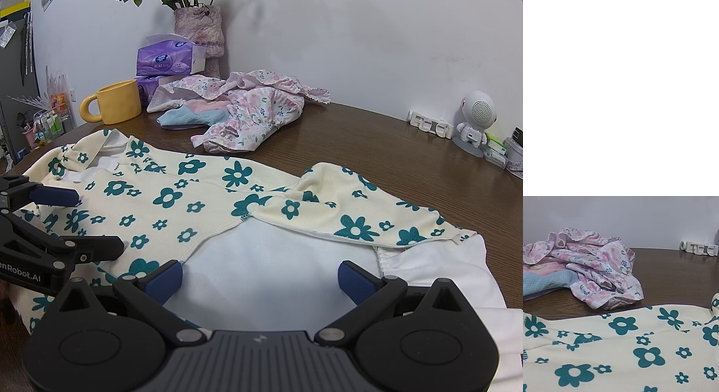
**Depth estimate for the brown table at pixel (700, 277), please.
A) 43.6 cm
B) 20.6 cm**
A)

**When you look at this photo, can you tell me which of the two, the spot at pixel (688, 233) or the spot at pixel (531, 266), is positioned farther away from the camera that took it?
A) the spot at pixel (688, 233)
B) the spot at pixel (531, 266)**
A)

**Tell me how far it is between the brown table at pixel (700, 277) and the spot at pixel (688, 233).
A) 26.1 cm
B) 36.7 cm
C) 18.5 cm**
A)

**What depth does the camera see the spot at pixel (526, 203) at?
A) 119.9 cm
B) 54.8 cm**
B)

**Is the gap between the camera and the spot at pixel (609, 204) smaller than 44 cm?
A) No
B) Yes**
A)

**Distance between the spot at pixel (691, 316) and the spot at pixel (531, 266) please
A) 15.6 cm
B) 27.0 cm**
B)

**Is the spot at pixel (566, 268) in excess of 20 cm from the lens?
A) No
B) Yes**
B)

